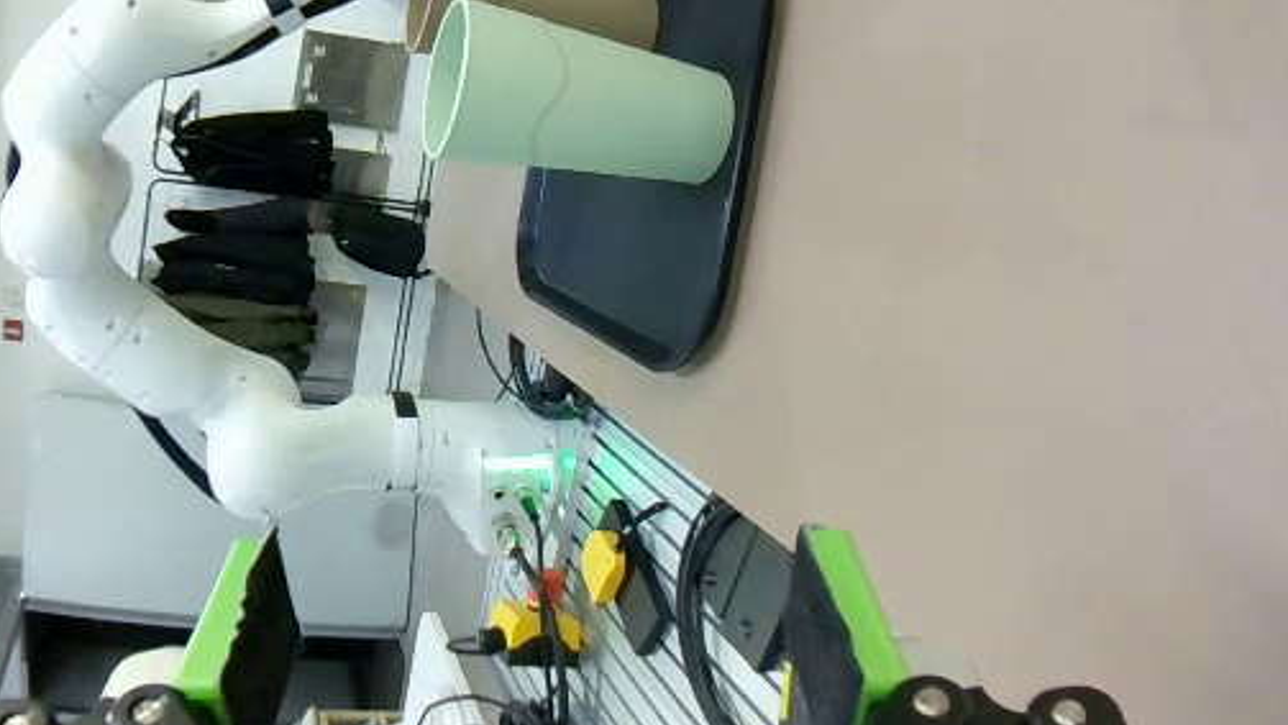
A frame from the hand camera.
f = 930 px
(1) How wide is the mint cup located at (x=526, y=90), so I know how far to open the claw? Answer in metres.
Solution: approx. 0.071 m
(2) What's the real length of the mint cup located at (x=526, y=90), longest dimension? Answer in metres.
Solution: approx. 0.169 m
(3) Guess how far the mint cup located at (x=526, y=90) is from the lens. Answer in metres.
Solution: approx. 0.453 m
